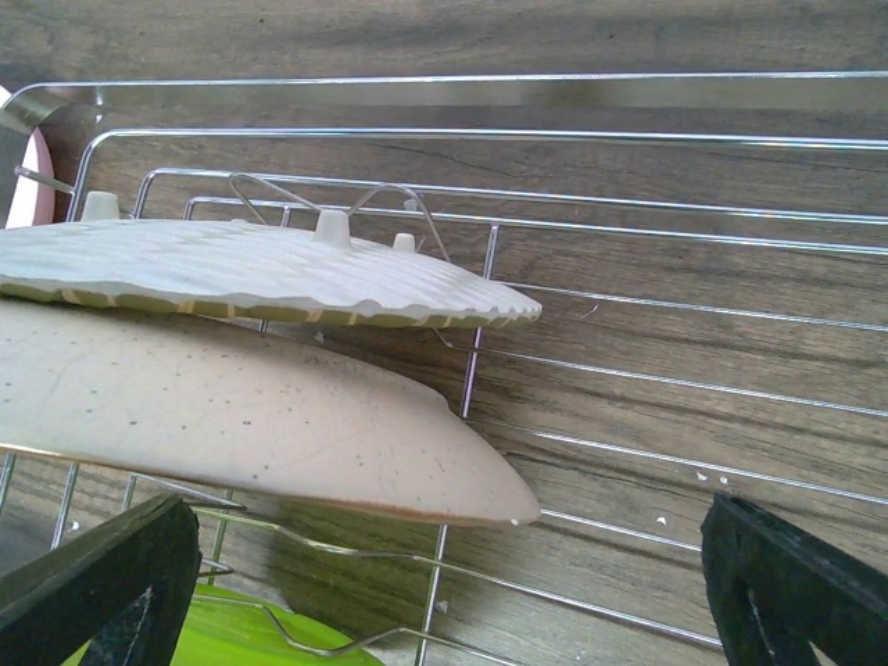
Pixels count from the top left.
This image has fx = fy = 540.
> Should the jaws be shifted right to match up with the dish rack at (x=704, y=354)?
Yes.
> tcp to the dish rack at (x=704, y=354) along the approach axis, how far
About 5 inches.
